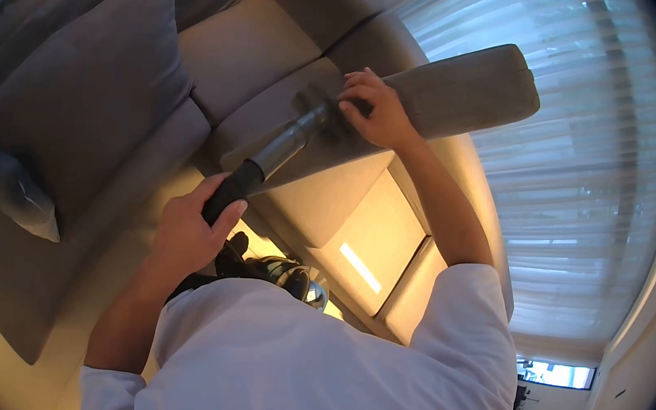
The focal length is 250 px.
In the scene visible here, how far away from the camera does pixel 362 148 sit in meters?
0.489

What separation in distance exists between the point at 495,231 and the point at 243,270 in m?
1.665

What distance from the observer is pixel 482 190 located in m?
1.380

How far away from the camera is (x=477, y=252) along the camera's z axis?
1.123 ft

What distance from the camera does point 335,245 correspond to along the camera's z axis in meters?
1.316

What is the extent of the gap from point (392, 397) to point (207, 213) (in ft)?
0.900

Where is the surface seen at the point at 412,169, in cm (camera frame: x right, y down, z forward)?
(13.4, -5.6, 38.1)

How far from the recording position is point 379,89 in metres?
0.340

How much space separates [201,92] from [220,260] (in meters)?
0.794

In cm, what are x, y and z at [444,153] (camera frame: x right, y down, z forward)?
(60.4, -27.0, 119.3)

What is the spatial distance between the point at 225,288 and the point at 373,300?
50.14 inches

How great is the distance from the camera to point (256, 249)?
4.618 ft

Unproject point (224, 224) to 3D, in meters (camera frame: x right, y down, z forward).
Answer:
(-0.119, 0.023, 0.272)

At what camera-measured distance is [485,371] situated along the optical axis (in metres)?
0.182

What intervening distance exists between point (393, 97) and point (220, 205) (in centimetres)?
28.6

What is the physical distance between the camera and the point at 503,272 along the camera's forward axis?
1.728 meters

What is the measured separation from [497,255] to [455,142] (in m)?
1.013

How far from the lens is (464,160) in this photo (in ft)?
4.085
